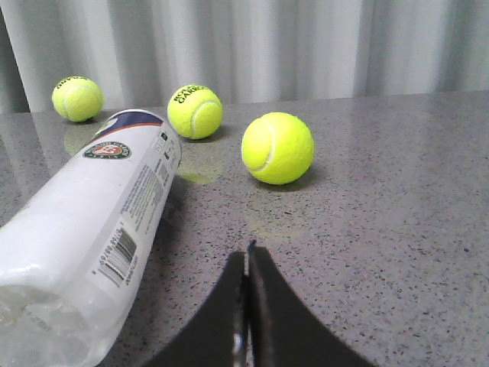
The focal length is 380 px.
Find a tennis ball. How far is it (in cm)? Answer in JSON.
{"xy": [277, 144], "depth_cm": 31.7}
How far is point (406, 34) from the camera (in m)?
0.610
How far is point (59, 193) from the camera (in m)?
0.197
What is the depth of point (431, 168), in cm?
36.6
